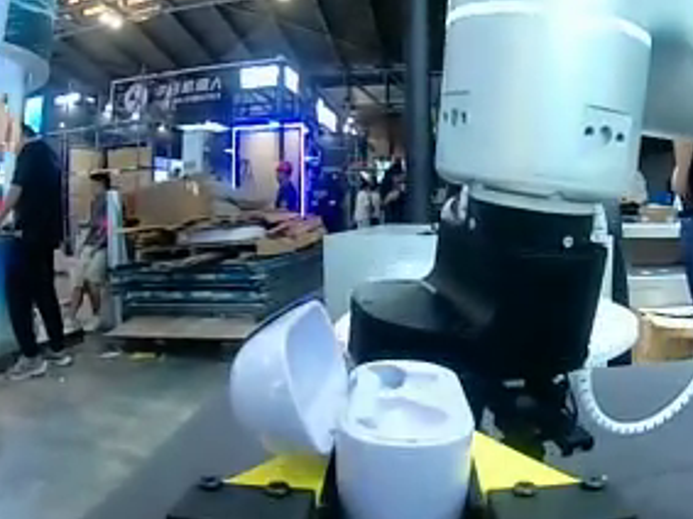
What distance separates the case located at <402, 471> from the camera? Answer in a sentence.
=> Looking through the camera, the case located at <402, 471> is about 0.08 meters away.
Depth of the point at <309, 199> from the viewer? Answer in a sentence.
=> From the lens, the point at <309, 199> is about 5.05 meters away.
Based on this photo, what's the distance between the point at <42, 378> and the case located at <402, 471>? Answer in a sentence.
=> A straight line from the point at <42, 378> to the case located at <402, 471> would be 2.97 meters long.
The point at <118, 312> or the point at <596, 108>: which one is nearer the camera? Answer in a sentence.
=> For the point at <118, 312> versus the point at <596, 108>, closer to the camera is the point at <596, 108>.
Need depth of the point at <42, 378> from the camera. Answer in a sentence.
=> From where the picture was taken, the point at <42, 378> is about 2.44 meters away.
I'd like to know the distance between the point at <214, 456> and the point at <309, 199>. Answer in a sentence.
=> Taking depth into account, the point at <214, 456> and the point at <309, 199> are 4.68 meters apart.
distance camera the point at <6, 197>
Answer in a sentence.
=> The range from the camera to the point at <6, 197> is 2.48 meters.
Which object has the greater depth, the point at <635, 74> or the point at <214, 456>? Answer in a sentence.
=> Between the point at <214, 456> and the point at <635, 74>, the one that lies farther from the camera is the point at <214, 456>.
